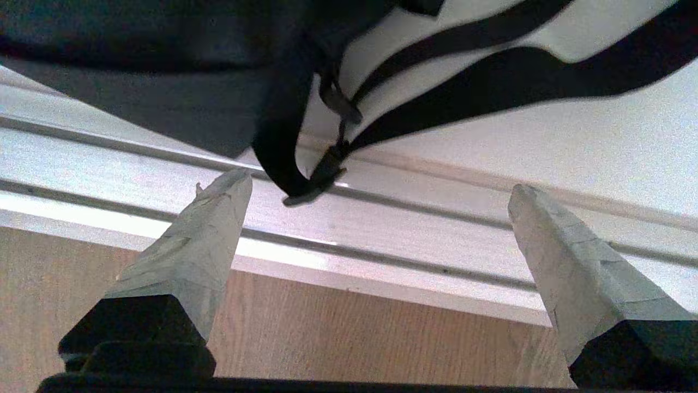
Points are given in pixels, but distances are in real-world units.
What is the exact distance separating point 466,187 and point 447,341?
0.581ft

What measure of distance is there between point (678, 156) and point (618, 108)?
58 mm

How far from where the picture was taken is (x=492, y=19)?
0.693ft

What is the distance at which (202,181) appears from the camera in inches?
8.90

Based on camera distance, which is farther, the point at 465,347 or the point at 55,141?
the point at 465,347

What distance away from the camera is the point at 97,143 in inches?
8.71

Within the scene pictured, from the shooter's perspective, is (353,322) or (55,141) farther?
(353,322)

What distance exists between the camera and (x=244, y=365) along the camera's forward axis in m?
0.335

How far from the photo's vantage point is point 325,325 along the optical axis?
331mm

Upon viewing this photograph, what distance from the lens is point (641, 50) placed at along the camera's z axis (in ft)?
0.716

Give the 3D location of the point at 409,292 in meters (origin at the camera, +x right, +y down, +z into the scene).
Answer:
(0.044, 0.067, 0.261)

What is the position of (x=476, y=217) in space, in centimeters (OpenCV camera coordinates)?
(8.9, 1.1, 24.8)

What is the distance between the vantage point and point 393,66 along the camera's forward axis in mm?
220

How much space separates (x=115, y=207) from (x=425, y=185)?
0.207 metres

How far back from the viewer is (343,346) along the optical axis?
338 mm

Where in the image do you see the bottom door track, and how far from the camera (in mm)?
[381, 218], 243 mm

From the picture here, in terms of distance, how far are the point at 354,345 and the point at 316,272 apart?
12.6cm
